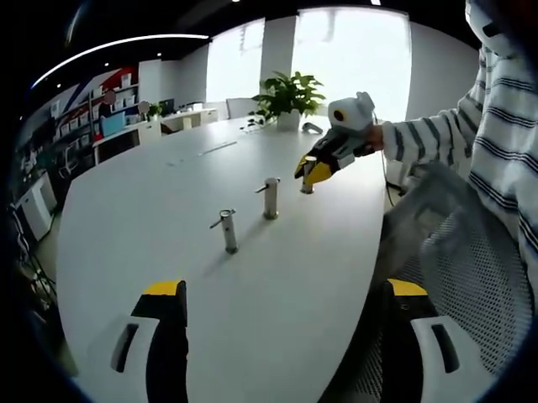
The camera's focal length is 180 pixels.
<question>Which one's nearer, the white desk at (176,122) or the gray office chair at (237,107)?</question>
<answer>the gray office chair</answer>
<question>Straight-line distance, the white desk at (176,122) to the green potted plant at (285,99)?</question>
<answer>about 3571mm</answer>
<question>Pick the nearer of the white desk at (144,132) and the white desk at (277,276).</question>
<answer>the white desk at (277,276)</answer>
